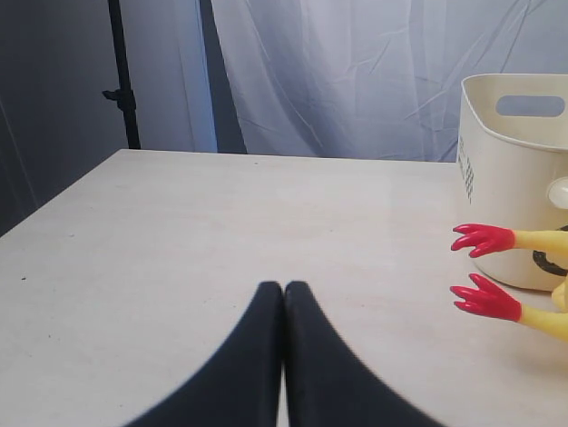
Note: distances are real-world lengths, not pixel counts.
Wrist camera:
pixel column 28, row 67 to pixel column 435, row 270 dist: 121.3 centimeters
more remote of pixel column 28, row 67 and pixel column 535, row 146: pixel column 28, row 67
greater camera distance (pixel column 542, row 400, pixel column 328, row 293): pixel column 328, row 293
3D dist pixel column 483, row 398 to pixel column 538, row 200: 15.7 centimeters
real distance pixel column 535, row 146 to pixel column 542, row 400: 18.0 centimeters
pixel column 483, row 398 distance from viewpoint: 32.5 centimeters
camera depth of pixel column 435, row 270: 44.7 centimeters
